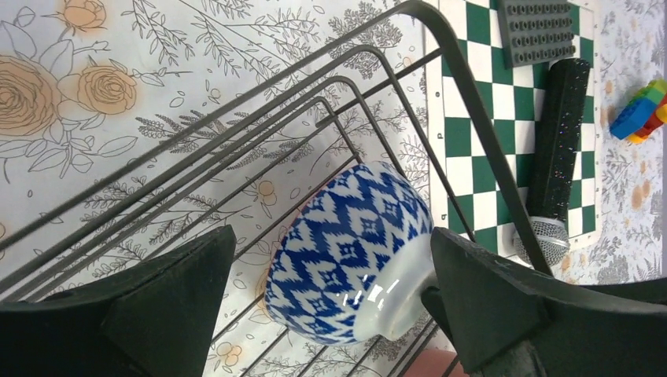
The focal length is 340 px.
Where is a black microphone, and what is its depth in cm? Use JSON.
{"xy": [554, 149], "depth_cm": 35.3}
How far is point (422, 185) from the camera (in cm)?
30.0
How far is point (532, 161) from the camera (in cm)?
38.4
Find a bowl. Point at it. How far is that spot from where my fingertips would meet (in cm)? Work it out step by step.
Where the fingertips would meet: at (330, 234), depth ≈ 14.9 cm
Bowl: at (346, 251), depth ≈ 15.8 cm
Forward = object depth - fingertip depth = 15.8 - 14.9 = 0.9 cm
Right of the fingertips ≈ 0.7 cm
Down from the fingertips ≈ 0.9 cm
Distance = sqrt(forward^2 + right^2 + down^2) = sqrt(0.9^2 + 0.7^2 + 0.9^2) = 1.5 cm
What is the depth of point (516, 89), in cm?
36.5
